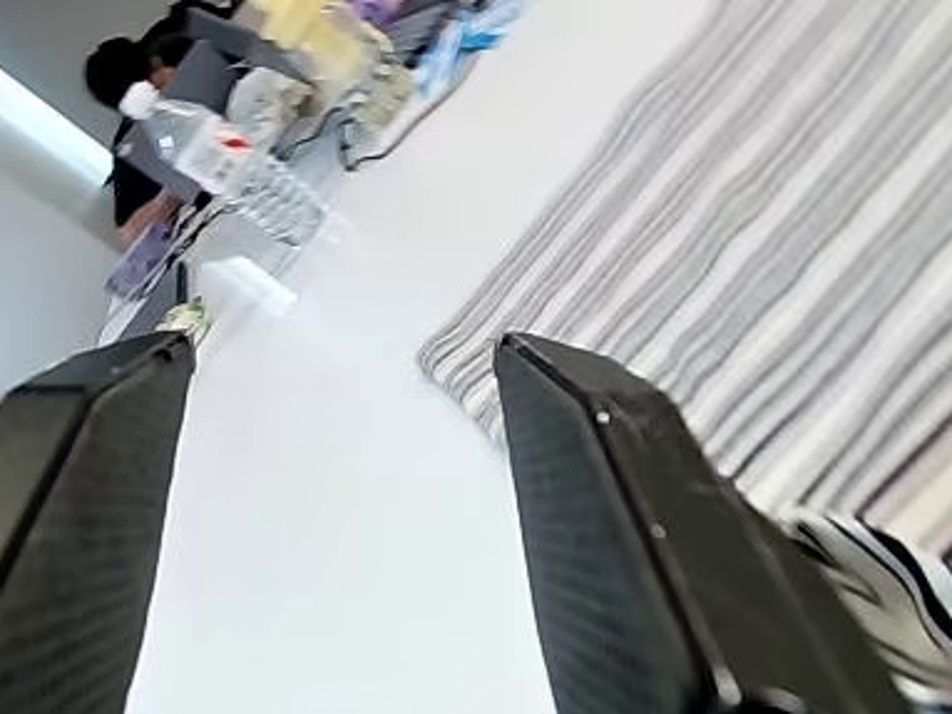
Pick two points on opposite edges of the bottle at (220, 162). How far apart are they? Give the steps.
True span ≈ 6.9 cm
Endpoints: (203, 188), (243, 131)
Apparent span = √((243 − 203)² + (188 − 131)²) = 70 px
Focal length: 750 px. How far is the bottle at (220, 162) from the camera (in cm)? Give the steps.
Distance from the camera = focal length × true span ÷ apparent span = 750 × 6.9 ÷ 70 = 73.9 cm
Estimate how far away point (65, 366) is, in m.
0.082
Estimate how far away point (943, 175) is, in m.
0.232
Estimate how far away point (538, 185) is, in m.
0.448
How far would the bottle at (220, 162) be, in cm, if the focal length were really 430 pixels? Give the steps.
Distance from the camera = focal length × true span ÷ apparent span = 430 × 6.9 ÷ 70 = 42.4 cm
